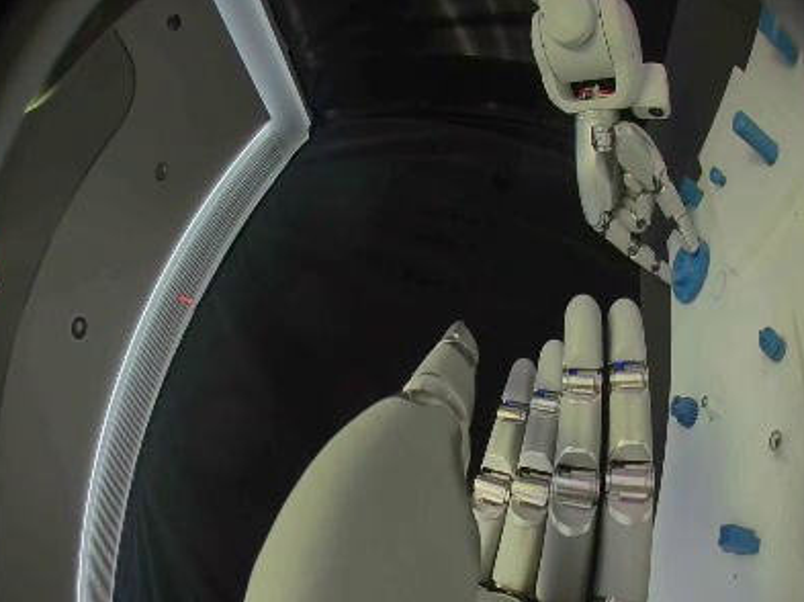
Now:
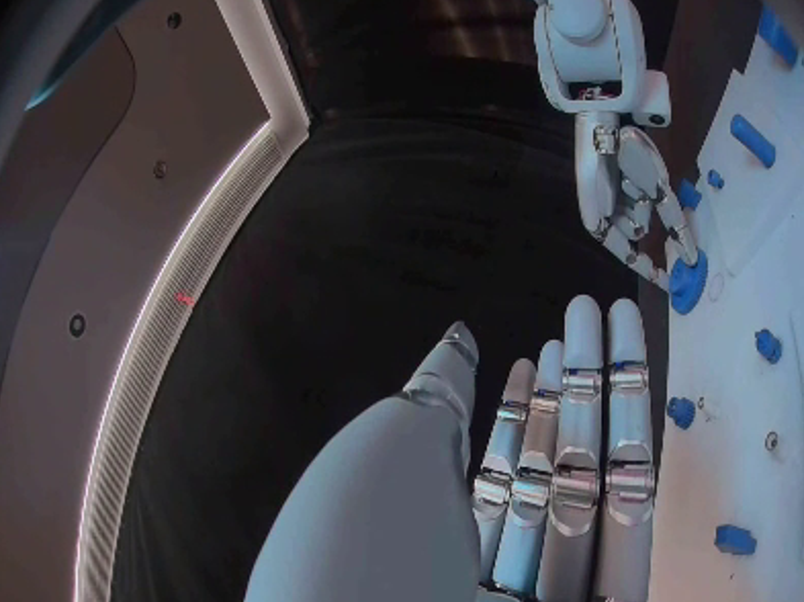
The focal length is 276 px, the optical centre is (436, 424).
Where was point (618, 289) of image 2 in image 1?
[618, 289]
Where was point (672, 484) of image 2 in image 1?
[675, 483]
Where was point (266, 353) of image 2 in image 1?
[268, 354]
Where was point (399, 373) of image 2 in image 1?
[400, 374]
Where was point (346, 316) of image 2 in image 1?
[347, 317]
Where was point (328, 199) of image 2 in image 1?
[328, 200]
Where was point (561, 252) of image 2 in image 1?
[562, 252]
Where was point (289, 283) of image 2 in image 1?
[290, 284]
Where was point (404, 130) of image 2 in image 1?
[404, 130]
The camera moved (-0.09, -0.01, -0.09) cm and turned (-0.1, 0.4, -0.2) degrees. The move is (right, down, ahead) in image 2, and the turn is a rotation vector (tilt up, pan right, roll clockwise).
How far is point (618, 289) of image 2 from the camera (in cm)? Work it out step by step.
Match in image 1: (618, 289)
Lens distortion: too large to triangulate
Depth by eye: about 61.7 cm
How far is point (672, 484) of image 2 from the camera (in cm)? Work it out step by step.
Match in image 1: (675, 483)
Lens distortion: too large to triangulate
Depth by eye: about 19.0 cm
